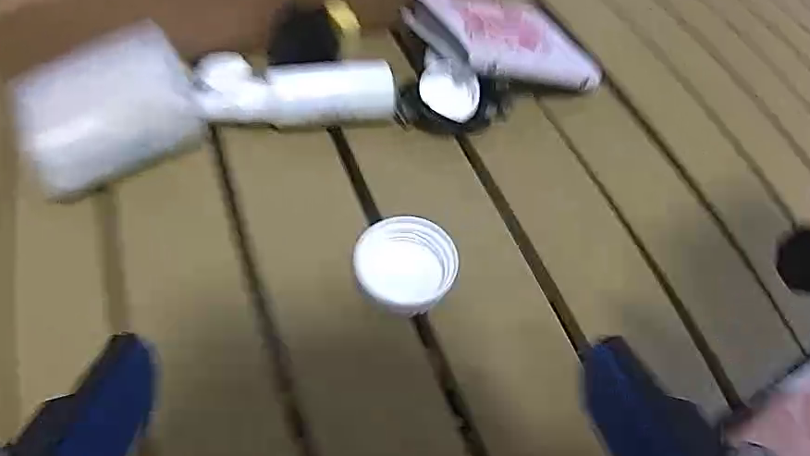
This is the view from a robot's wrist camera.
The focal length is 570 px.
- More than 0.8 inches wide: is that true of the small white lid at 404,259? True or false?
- true
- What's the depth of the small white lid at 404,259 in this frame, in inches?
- It's roughly 8.8 inches from the lens.
